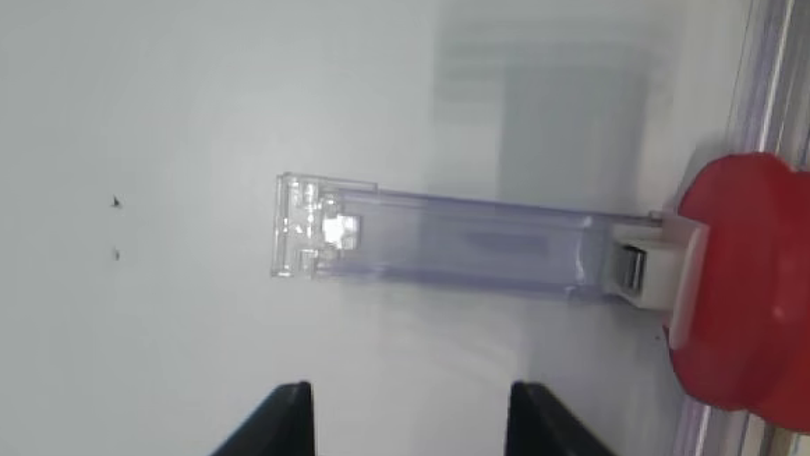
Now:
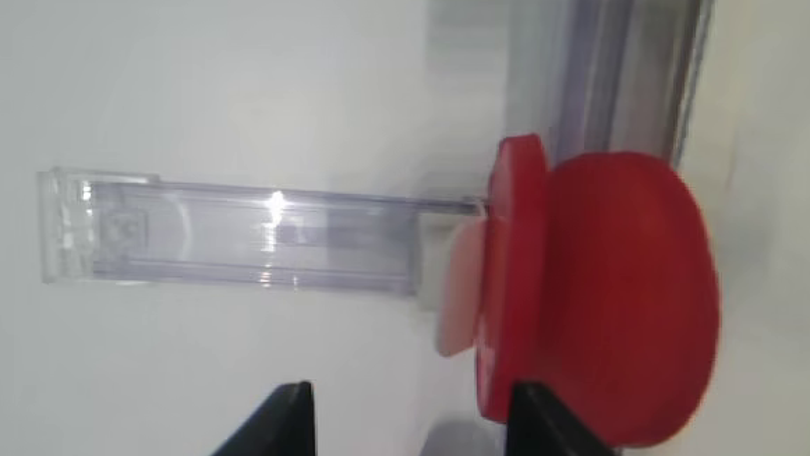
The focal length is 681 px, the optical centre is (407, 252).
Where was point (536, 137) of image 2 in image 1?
[771, 155]
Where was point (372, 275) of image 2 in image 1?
[563, 281]
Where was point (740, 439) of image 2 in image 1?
out of view
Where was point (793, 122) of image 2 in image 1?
out of view
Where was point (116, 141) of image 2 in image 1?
[345, 152]
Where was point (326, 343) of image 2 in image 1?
[514, 343]
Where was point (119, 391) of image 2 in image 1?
[319, 380]
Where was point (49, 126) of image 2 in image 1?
[287, 137]
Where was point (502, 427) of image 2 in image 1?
[670, 427]
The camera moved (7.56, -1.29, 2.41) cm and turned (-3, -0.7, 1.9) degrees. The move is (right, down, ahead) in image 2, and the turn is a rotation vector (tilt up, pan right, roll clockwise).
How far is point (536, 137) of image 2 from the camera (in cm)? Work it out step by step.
Same point in image 1: (771, 155)
Lens distortion: small
Corrected for the turn = (771, 155) rotated by (3, 0.7, -1.9) degrees = (781, 105)
Parallax in x = 781 − 536 = 245 px
Pixels from centre = 781 − 407 = 374 px
Depth = (focal length × move right − pixels from centre × move ahead) ÷ parallax = (681 × 7.56 − 374 × 2.41) ÷ 245 = (5148.36 − 901.34) ÷ 245 = 4247.02 ÷ 245 = 17.3 cm
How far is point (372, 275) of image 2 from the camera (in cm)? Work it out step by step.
Same point in image 1: (563, 281)
Lens distortion: small
Corrected for the turn = (563, 281) rotated by (3, 0.7, -1.9) degrees = (572, 240)
Parallax in x = 572 − 372 = 200 px
Pixels from centre = 572 − 407 = 165 px
Depth = (focal length × move right − pixels from centre × move ahead) ÷ parallax = (681 × 7.56 − 165 × 2.41) ÷ 200 = (5148.36 − 397.65) ÷ 200 = 4750.71 ÷ 200 = 23.8 cm
